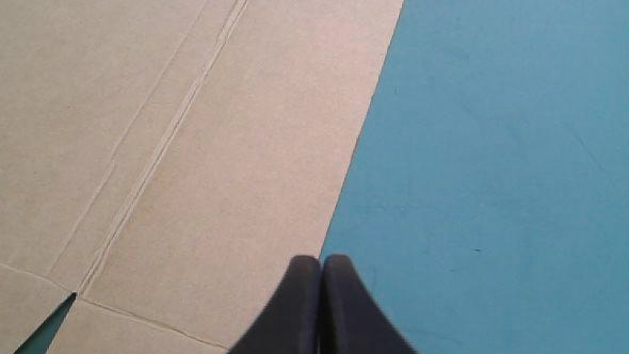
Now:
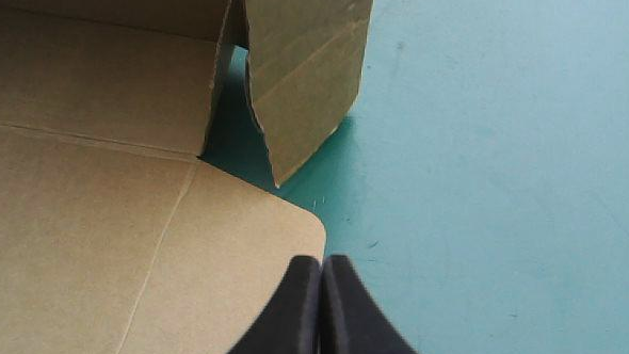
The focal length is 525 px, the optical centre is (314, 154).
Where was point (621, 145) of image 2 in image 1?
[600, 75]
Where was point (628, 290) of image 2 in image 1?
[598, 227]
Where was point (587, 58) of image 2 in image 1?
out of view
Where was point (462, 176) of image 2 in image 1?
[431, 100]
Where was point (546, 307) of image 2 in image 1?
[511, 242]
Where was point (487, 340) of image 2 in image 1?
[448, 275]
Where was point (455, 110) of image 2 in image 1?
[428, 27]
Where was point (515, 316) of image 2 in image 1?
[478, 250]
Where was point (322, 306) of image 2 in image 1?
on the gripper
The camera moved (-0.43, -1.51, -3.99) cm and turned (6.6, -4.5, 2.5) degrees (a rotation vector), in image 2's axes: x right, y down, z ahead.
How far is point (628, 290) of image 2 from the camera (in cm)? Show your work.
In image 1: (598, 227)
Lens distortion: small
Without the rotation = (598, 227) rotated by (-6.6, 4.5, -2.5) degrees = (666, 281)
Disparity in x = 666 - 628 = 38 px
Pixels from centre = 666 - 314 = 352 px
Depth = (focal length * move right - pixels from centre * move ahead) / disparity = (525 * (-0.43) - 352 * (-3.99)) / 38 = (-225.75 - (-1404.48)) / 38 = 1178.73 / 38 = 31.0 cm
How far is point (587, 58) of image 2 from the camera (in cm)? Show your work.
In image 1: out of view, so can't triangulate
Estimated depth ≈ 43.2 cm
